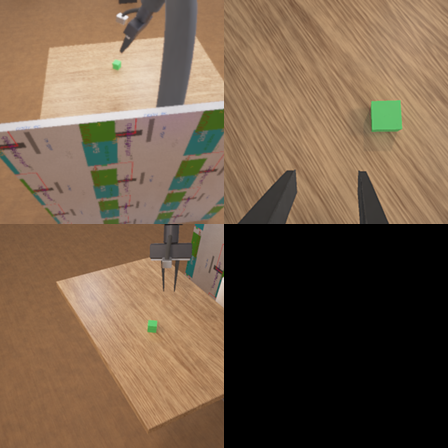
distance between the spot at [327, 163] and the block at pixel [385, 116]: 9.2cm.
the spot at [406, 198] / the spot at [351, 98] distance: 13.3cm.
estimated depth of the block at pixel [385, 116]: 20.3cm.
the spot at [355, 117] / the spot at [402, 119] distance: 5.8cm.
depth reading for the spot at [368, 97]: 24.1cm.
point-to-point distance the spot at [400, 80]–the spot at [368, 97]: 4.7cm.
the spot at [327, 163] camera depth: 23.5cm.
